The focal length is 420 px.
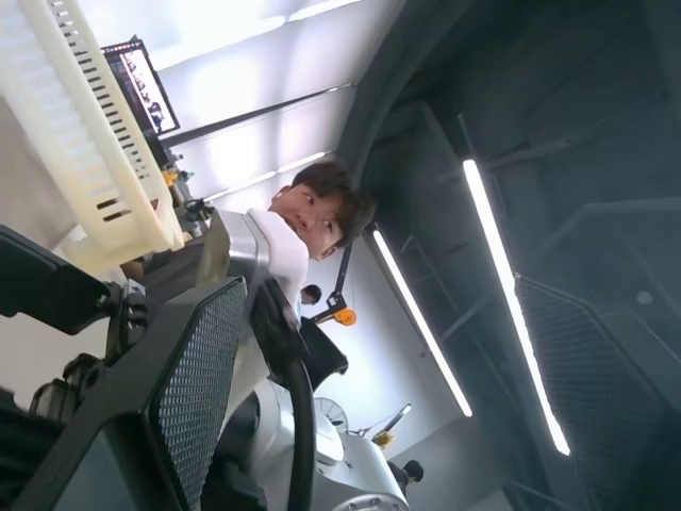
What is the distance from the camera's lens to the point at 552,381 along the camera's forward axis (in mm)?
98

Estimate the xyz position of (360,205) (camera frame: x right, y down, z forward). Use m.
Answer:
(0.039, -0.113, 0.910)

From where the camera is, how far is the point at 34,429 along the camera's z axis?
0.127 metres

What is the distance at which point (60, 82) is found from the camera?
23.7 centimetres

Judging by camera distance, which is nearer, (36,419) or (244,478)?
(36,419)

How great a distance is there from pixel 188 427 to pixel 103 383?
0.051ft

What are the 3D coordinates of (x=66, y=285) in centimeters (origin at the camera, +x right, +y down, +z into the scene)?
(-10.9, 1.1, 16.4)

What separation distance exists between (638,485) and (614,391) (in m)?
0.018

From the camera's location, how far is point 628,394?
0.065 metres

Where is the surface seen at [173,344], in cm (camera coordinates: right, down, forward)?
(-2.7, 1.4, 6.8)

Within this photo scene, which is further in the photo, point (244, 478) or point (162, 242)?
point (162, 242)

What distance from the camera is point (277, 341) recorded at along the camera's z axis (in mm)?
119

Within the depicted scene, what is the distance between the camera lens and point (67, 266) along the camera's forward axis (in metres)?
0.164

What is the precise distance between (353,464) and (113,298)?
135 millimetres

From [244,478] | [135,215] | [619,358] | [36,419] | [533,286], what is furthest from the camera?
[135,215]

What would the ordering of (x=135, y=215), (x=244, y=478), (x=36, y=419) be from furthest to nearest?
(x=135, y=215) → (x=244, y=478) → (x=36, y=419)

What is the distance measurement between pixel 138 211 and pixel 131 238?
2.5 centimetres

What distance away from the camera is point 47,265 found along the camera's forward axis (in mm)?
159

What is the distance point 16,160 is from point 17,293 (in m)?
0.295

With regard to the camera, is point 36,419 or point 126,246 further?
point 126,246

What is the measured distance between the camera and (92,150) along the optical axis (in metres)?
0.256

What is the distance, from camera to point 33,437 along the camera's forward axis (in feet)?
0.416
